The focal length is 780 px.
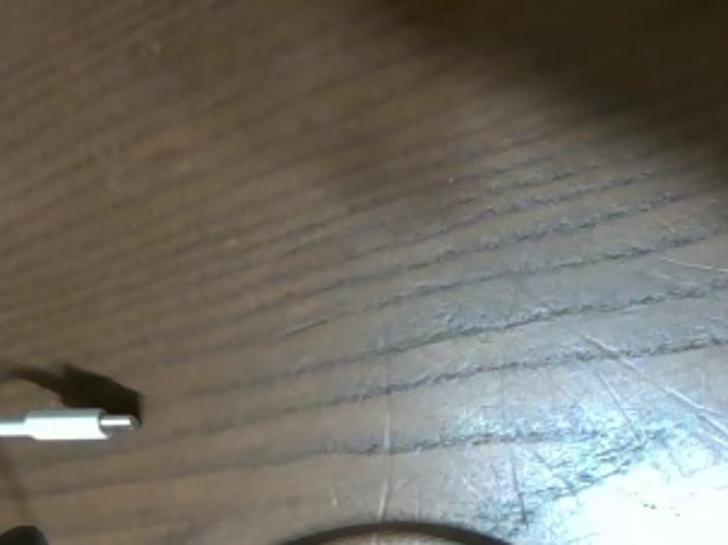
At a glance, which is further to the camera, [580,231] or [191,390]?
[191,390]

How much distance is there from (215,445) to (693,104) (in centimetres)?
12.3

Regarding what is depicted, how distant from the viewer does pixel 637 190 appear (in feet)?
0.443

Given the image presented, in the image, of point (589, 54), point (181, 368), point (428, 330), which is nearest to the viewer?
point (589, 54)

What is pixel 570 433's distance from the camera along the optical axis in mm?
149

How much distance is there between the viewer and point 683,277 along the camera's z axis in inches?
5.33

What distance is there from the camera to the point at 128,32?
162 mm

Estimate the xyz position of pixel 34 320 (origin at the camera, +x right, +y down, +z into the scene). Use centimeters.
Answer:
(-7.6, 1.2, 18.8)

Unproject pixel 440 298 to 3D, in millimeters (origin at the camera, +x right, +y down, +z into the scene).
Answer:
(15, 5, 152)

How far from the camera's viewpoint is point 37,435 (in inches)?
7.70

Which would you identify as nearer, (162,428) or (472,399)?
(472,399)

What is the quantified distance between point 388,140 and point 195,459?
0.288 ft

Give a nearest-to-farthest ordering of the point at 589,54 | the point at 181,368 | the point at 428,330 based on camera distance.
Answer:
1. the point at 589,54
2. the point at 428,330
3. the point at 181,368

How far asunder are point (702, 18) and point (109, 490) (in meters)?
0.166

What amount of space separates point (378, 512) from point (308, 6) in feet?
0.343

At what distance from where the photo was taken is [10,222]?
0.601 ft

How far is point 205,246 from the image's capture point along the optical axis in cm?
16.8

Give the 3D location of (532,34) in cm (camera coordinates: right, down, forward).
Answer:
(2.9, -4.1, 13.5)

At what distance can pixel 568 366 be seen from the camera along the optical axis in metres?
0.146

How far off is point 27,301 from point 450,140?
0.353 ft

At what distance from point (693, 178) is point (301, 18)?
0.251ft

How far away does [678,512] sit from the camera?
145 mm
